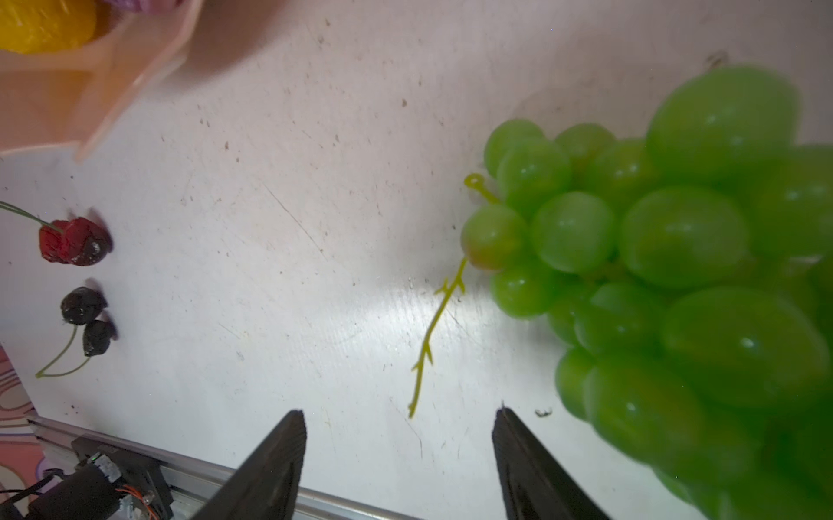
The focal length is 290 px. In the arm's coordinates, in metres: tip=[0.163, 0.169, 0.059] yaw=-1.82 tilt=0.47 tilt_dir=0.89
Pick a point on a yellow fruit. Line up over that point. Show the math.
Yellow fruit: pixel (70, 22)
Spot straight below the gripper: (440, 346)
Error right in the picture ≈ -0.153 m
Error up in the picture ≈ 0.132 m
Picture right, in the arm's axes = (cos(yaw), sin(yaw)) = (cos(-1.82), sin(-1.82)) = (-0.247, -0.969)
Picture up, in the arm's axes = (-sin(yaw), cos(yaw)) = (0.969, -0.247)
Move = error right × picture right + error up × picture up = -0.153 × (-0.247, -0.969) + 0.132 × (0.969, -0.247) = (0.166, 0.116) m
Target = tip + move = (0.163, 0.169) + (0.166, 0.116) = (0.329, 0.285) m
Length of the move = √(0.166² + 0.116²) = 0.203 m
Lined up already (within 0.02 m)? 0.203 ≥ 0.02, so no
